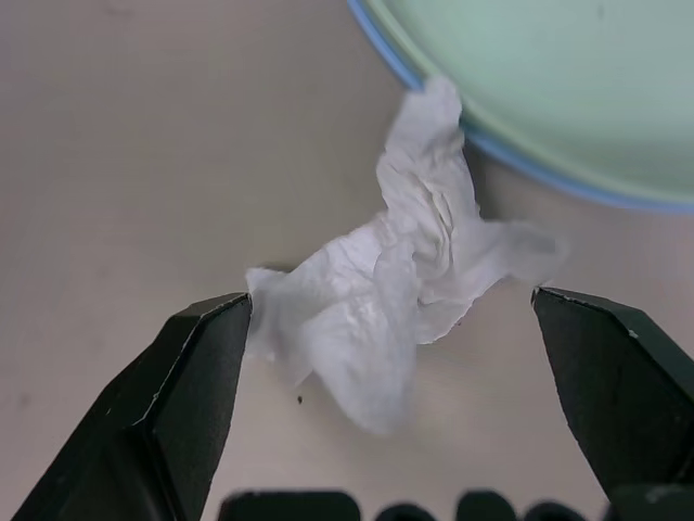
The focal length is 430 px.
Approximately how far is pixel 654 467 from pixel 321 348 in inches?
2.41

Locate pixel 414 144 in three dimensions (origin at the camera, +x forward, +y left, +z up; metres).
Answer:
(0.101, -0.017, 0.027)

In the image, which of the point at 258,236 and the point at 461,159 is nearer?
the point at 461,159

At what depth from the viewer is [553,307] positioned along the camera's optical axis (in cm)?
9.2

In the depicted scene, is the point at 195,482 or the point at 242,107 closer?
the point at 195,482

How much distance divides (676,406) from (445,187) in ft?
0.20

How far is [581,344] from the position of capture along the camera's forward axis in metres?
0.08

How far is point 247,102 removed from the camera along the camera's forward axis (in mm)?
128

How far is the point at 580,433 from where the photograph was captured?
0.271 feet

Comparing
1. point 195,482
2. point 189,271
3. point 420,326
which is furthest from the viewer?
point 189,271

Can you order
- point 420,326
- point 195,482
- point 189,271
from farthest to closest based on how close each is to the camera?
point 189,271 → point 420,326 → point 195,482

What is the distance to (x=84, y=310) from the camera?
0.12 metres

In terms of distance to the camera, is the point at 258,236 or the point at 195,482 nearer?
the point at 195,482

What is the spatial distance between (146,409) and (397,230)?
6.5cm

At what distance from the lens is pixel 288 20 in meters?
0.13

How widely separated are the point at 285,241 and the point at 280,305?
2.7 cm

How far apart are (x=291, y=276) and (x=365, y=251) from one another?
0.02 m

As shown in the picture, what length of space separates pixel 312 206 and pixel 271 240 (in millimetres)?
16

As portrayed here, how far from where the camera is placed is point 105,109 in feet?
0.41

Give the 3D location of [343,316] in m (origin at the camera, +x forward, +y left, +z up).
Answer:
(0.095, 0.000, -0.012)

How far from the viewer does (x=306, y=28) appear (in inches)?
5.14

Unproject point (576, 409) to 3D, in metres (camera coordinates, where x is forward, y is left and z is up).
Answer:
(0.084, -0.047, -0.030)

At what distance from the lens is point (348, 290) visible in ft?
0.33
